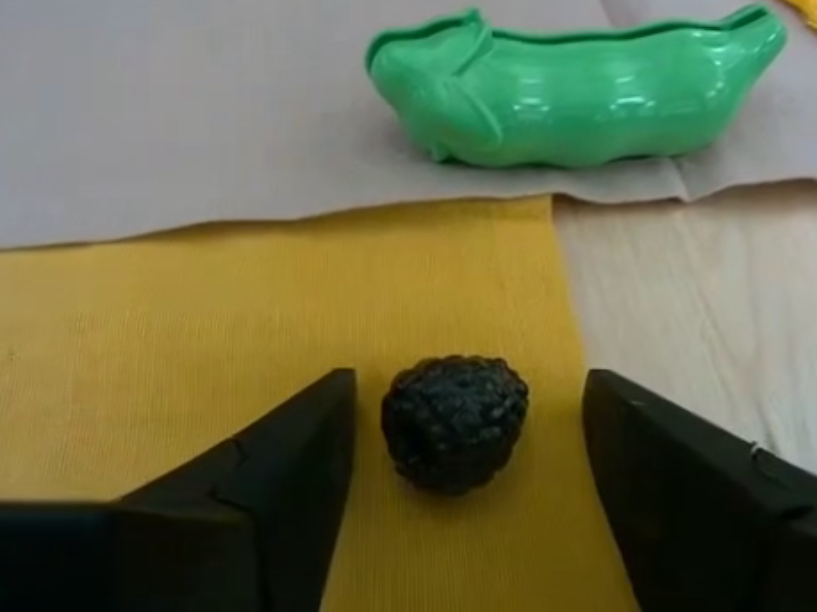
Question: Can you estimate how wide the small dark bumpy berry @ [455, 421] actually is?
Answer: My estimate is 2.4 cm.

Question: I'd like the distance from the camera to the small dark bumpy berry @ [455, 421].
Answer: Its depth is about 9.4 cm.

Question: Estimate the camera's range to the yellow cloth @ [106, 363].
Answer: 11.0 cm or so.

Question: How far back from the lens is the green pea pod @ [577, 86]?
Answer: About 12.3 cm.

